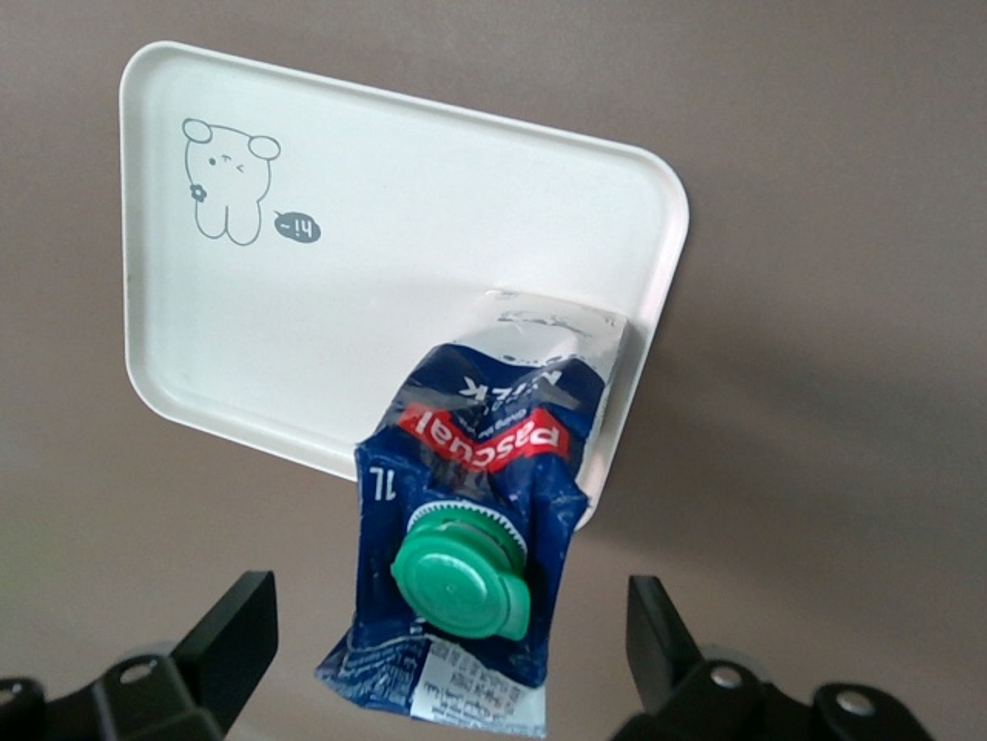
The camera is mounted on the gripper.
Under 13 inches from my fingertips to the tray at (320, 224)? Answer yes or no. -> Yes.
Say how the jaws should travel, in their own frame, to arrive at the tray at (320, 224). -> Left by 3.4 inches / up by 4.8 inches / forward by 7.2 inches.
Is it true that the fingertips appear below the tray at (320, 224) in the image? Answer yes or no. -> Yes.
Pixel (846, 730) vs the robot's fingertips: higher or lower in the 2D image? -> Lower.
